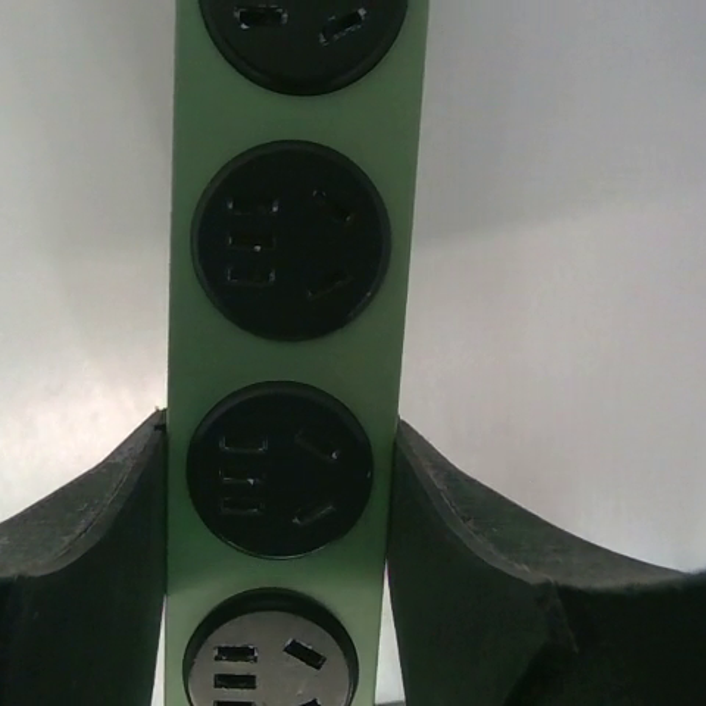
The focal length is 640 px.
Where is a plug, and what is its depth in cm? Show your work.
Position in the image: (302, 44)
Endpoints: (218, 47), (390, 47)
Apparent span = 390 - 218 = 172 px
True span: about 2.8 cm
Distance = focal length * true span / apparent span = 640 * 2.8 / 172 = 10.4 cm
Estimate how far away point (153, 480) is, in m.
0.109
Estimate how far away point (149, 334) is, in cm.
20.5
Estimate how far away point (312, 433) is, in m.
0.115
